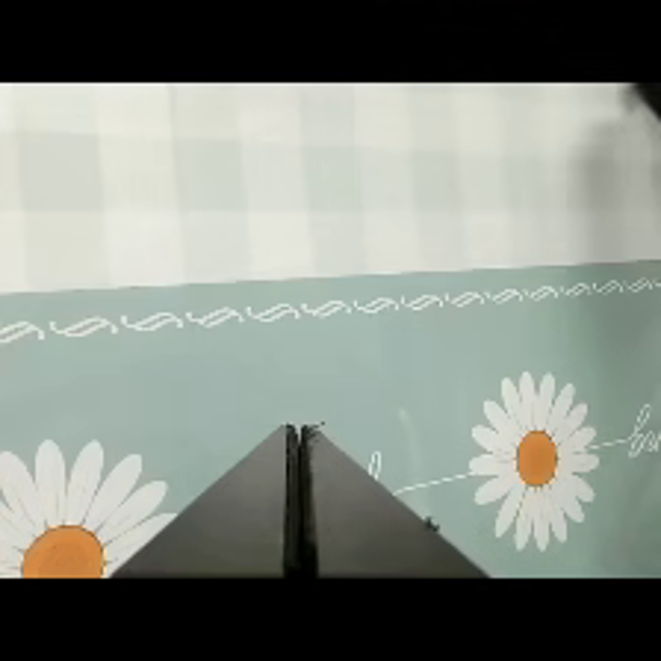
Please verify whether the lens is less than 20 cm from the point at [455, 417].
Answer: no
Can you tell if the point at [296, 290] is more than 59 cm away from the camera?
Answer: no
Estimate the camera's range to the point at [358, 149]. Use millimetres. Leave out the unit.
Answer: 427
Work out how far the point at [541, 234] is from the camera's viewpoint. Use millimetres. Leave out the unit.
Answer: 494
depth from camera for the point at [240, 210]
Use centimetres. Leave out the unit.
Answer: 39.0
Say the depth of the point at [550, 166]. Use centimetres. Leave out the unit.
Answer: 50.2
